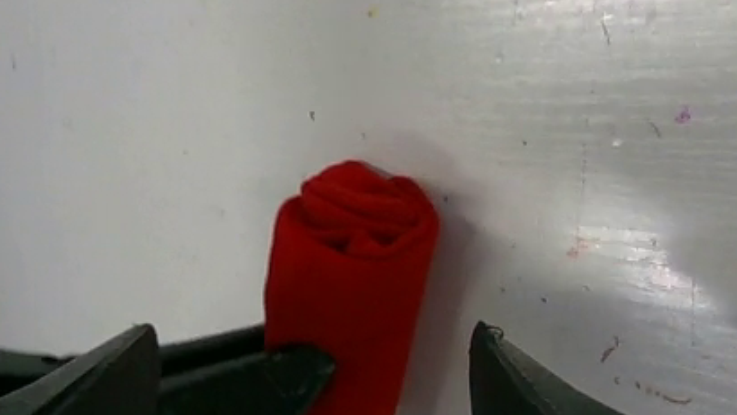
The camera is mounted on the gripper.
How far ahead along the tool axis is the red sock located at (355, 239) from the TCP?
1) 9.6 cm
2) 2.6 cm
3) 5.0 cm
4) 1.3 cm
3)
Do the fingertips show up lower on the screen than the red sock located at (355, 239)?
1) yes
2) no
1)
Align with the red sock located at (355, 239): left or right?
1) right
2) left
1)
